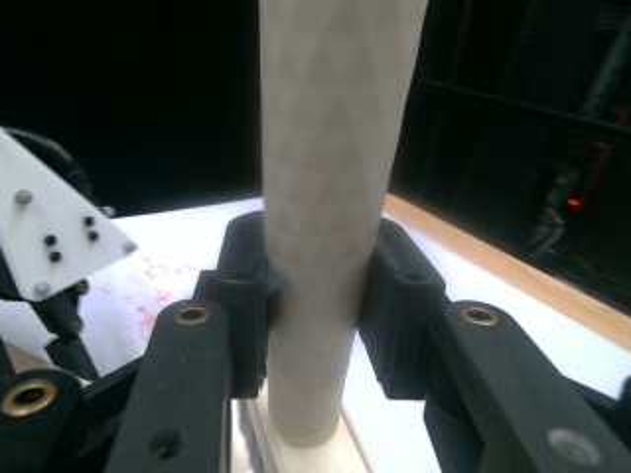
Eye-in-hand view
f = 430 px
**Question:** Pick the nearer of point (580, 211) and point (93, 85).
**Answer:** Point (93, 85).

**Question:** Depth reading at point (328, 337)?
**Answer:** Around 9.6 cm.

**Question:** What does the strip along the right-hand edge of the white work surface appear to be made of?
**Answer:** Light-coloured wood

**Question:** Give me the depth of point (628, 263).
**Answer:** Around 164.2 cm.

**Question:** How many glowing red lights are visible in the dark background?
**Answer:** There is one glowing red light.

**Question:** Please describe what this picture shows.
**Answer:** A dark gripper holds a pale, tapered cylindrical object with a faint triangular pattern upright above a white table, with a white plate fixed to dark machinery at the left and a dark background behind.

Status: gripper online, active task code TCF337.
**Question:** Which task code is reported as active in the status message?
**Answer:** TCF337

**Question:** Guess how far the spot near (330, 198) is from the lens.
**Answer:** Around 7.5 cm.

